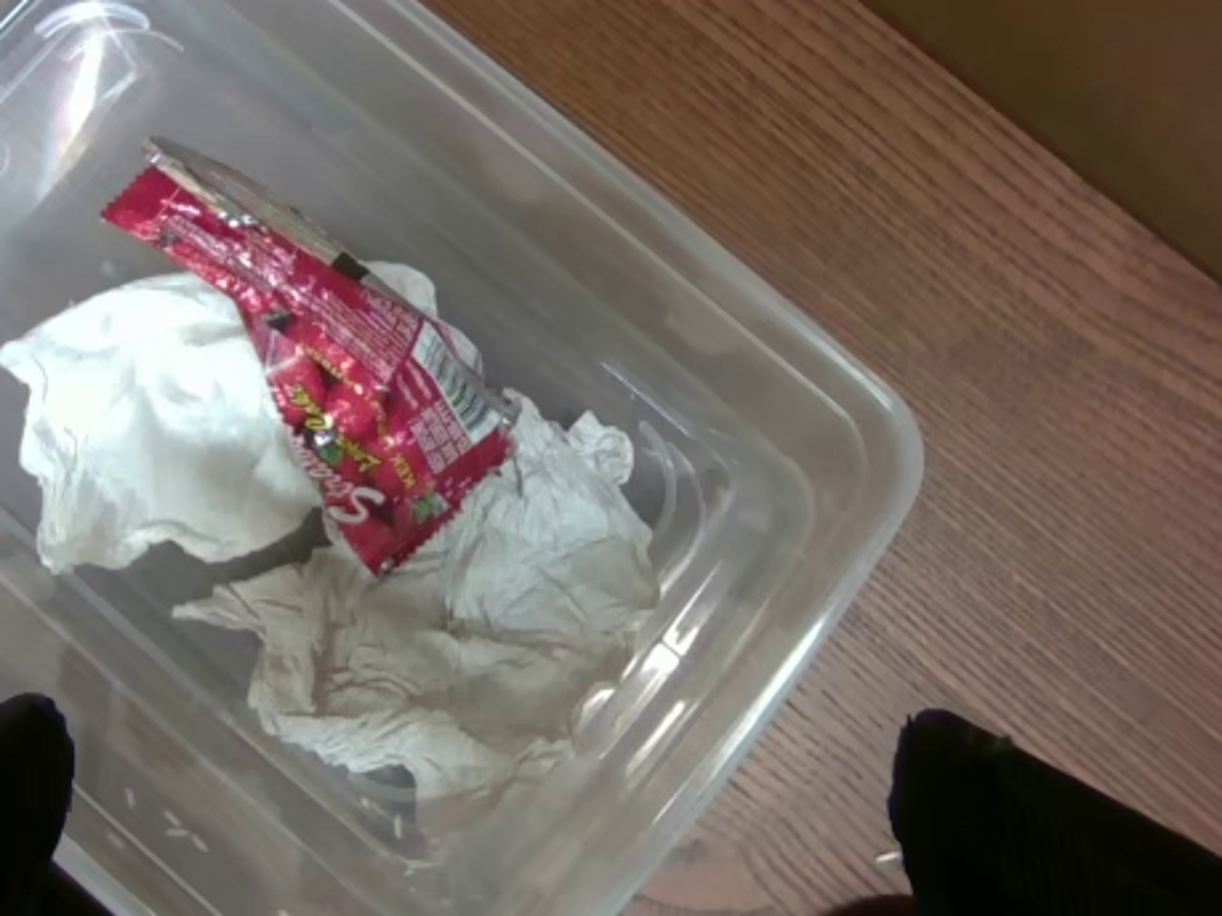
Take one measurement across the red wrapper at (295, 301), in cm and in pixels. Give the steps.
Real size ≈ 12.5 cm
Edges: (185, 153), (452, 512)
Apparent size = √((452 − 185)² + (512 − 153)²) = 447 px
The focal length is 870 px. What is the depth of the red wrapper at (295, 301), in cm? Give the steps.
Distance = focal length × real size ÷ apparent size = 870 × 12.5 ÷ 447 = 24.3 cm
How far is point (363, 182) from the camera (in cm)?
29.6
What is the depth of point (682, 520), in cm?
28.1
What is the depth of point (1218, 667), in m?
0.280
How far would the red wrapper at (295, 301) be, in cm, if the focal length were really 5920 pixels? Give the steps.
Distance = focal length × real size ÷ apparent size = 5920 × 12.5 ÷ 447 = 165.5 cm
